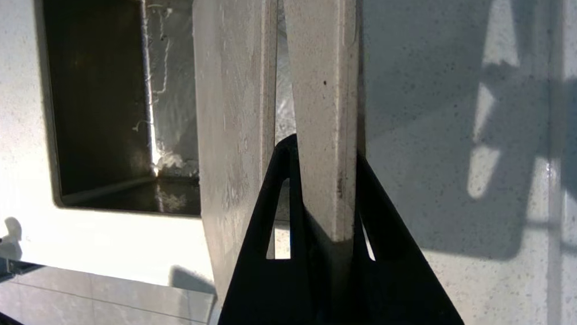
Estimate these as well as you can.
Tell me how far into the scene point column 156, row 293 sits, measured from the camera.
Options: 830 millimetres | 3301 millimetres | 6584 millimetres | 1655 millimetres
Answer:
1655 millimetres
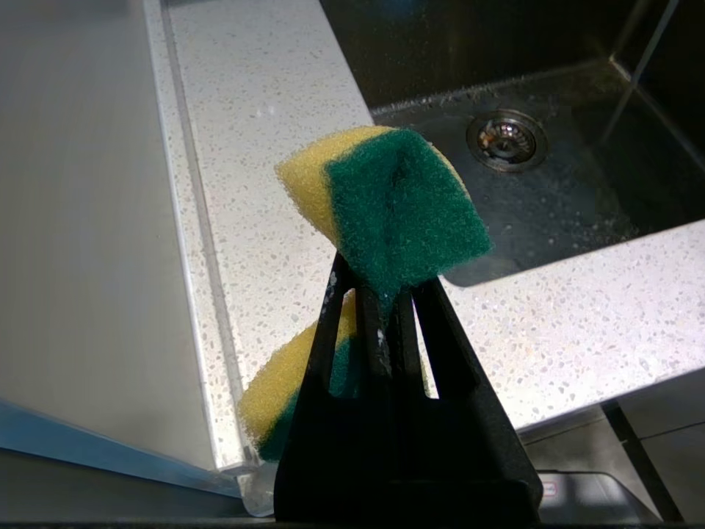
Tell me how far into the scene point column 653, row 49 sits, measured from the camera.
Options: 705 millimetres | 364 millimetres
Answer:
705 millimetres
